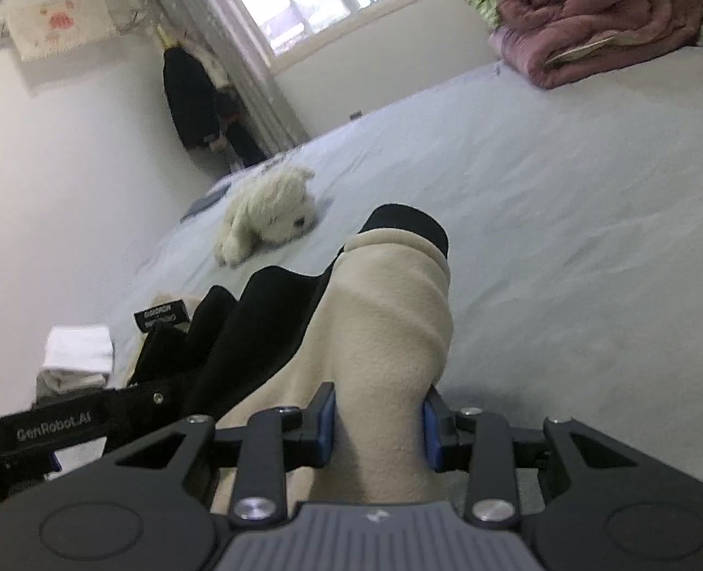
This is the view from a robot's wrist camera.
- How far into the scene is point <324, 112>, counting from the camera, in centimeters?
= 265.4
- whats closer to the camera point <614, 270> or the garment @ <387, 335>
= garment @ <387, 335>
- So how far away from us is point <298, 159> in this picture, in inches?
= 57.4
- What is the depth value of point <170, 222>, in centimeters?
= 237.8
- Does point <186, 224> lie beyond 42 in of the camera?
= Yes.
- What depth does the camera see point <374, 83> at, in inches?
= 96.0
